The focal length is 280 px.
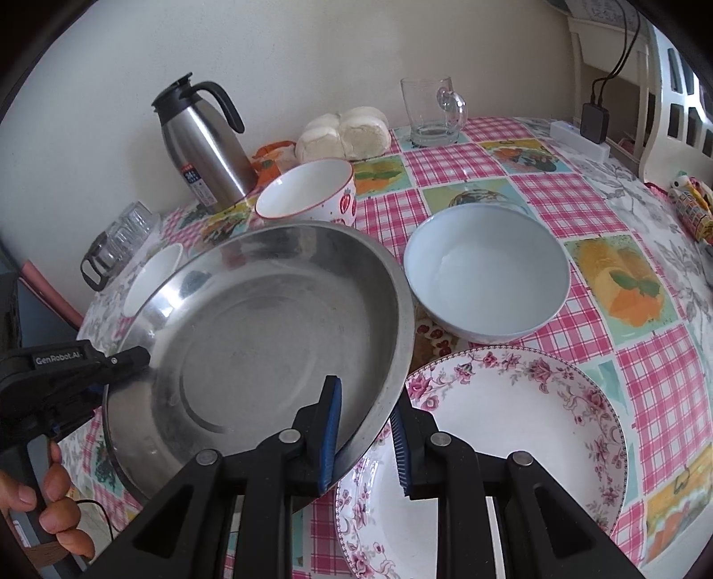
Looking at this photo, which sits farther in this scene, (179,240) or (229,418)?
(179,240)

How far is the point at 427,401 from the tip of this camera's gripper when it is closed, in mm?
56

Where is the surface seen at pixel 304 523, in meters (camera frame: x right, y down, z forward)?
(-0.040, 0.145, 0.146)

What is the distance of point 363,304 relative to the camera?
0.547 feet

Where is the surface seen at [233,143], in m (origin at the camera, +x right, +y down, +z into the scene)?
(-0.232, -0.308, 0.383)

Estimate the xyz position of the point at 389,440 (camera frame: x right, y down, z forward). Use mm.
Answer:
(17, 78, 156)

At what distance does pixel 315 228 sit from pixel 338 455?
16.1 centimetres

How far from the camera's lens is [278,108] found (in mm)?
425

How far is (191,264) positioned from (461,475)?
0.841ft

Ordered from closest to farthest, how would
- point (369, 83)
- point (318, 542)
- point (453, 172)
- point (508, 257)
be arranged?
point (318, 542) → point (508, 257) → point (453, 172) → point (369, 83)

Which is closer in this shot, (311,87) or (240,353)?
(240,353)

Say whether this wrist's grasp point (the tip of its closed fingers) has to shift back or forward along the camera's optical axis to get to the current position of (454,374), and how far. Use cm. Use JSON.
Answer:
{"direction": "forward", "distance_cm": 3.3}

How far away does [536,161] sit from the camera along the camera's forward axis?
28.9 centimetres

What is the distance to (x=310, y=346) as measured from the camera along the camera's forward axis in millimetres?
169

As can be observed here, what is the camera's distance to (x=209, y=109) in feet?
1.040

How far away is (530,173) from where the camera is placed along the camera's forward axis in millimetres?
277

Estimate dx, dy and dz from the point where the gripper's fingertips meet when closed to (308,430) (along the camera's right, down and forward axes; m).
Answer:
(-0.019, 0.002, -0.045)

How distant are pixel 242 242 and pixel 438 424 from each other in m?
0.213

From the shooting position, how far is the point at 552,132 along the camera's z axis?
31.7 centimetres

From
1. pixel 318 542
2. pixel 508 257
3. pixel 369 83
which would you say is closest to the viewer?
pixel 318 542

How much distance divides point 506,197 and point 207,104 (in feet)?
1.615

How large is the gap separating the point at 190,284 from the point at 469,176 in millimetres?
339

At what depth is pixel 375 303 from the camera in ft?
0.520

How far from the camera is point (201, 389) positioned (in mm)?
168

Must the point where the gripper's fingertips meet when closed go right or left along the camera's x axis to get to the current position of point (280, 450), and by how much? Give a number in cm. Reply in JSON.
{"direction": "left", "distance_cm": 2.5}

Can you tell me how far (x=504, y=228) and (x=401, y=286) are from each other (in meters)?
0.115

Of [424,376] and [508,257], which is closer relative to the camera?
[424,376]
